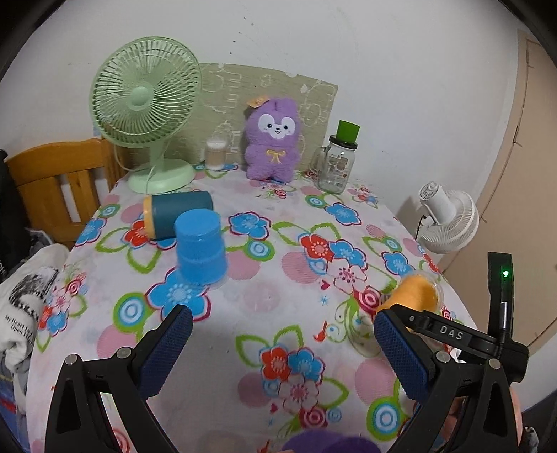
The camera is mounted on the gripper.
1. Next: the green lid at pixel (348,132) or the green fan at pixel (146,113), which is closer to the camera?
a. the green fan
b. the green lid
a. the green fan
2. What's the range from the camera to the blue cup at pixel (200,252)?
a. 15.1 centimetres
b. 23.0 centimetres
b. 23.0 centimetres
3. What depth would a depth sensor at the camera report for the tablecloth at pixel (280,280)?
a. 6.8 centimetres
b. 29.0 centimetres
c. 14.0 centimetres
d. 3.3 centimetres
b. 29.0 centimetres
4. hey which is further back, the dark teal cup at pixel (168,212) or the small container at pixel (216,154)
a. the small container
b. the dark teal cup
a. the small container
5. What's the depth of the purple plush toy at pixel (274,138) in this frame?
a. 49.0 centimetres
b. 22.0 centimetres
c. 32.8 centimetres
a. 49.0 centimetres
